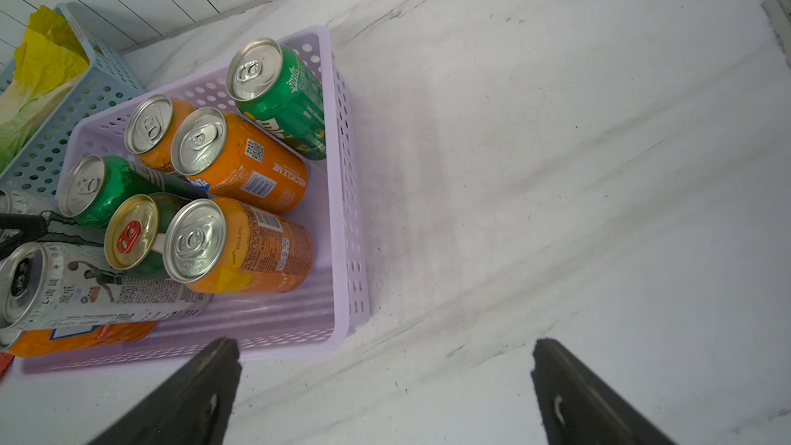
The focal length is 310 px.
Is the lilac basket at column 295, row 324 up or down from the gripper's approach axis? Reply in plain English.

Move down.

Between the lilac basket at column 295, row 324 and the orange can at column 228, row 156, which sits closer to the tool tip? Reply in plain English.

The orange can sits closer.

